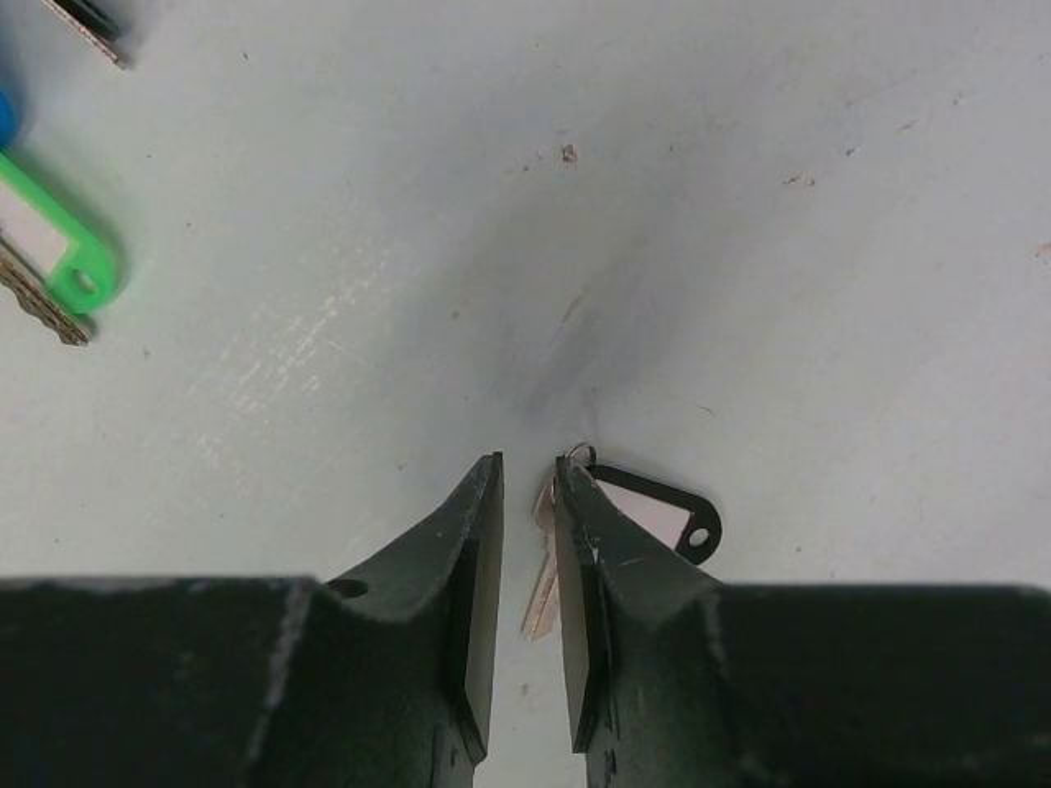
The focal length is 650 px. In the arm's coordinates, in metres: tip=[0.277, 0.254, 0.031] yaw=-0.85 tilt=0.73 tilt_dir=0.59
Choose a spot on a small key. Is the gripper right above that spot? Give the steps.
Small key: at (542, 611)
Where the gripper would land: (521, 452)
Error right in the image ≈ 0.006 m
Error up in the image ≈ -0.046 m
Image right, in the arm's axes = (cos(yaw), sin(yaw)) = (cos(-0.85), sin(-0.85)) = (0.660, -0.751)
Image up, in the arm's axes = (-sin(yaw), cos(yaw)) = (0.751, 0.660)
Move = error right × image right + error up × image up = 0.006 × (0.660, -0.751) + (-0.046) × (0.751, 0.660) = (-0.031, -0.035) m
Goal = tip + move = (0.277, 0.254) + (-0.031, -0.035) = (0.246, 0.219) m
Length of the move = √((-0.031)² + (-0.035)²) = 0.047 m
Lined up (within 0.02 m)? 0.047 ≥ 0.02, so no
